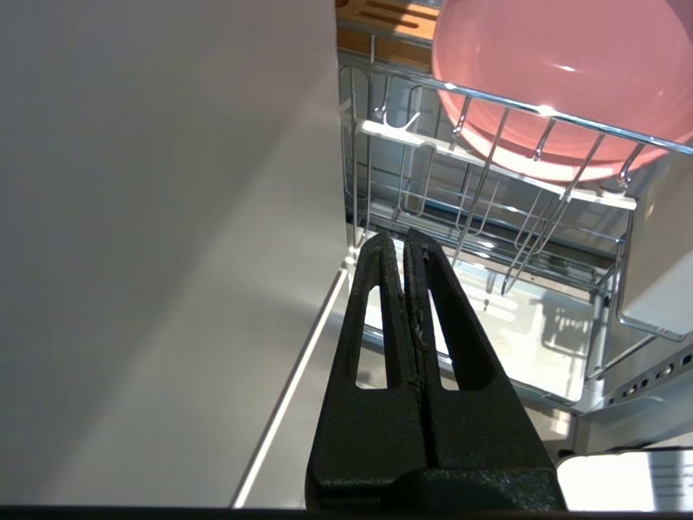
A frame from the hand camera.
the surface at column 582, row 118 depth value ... 35.3 cm
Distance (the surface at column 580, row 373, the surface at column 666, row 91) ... 42.4 cm
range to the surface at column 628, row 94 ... 36.2 cm
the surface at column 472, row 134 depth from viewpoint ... 41.5 cm
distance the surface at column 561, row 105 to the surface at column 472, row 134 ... 7.5 cm
